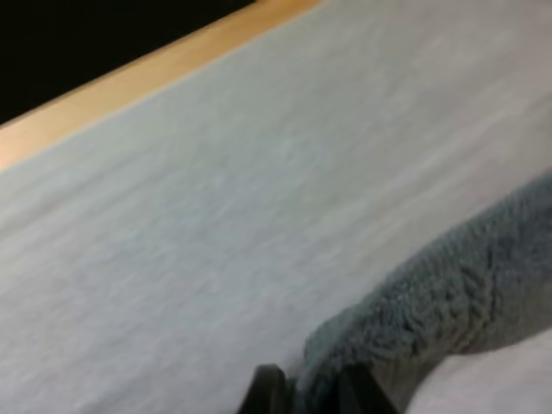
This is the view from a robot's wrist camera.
- Determine whether pixel [69, 114] is positioned at a distance of less than 80 cm from the camera. Return a boolean.
- true
- Determine whether pixel [223, 361] is positioned at a distance of less than 30 cm from the camera. Return a boolean.
- false
- Determine whether pixel [202, 278] is positioned at a distance of less than 25 cm from the camera. Return a boolean.
- false
- Determine whether pixel [237, 123] is positioned at a distance of less than 100 cm from the camera. Return a boolean.
- true
- Determine whether pixel [197, 320] is positioned at a distance of less than 30 cm from the camera. Return a boolean.
- false
- Determine whether pixel [391, 137] is positioned at a distance of less than 33 cm from the camera. Return a boolean.
- false
- depth from camera for pixel [78, 306]
Measure in cm.
- 47.0 cm
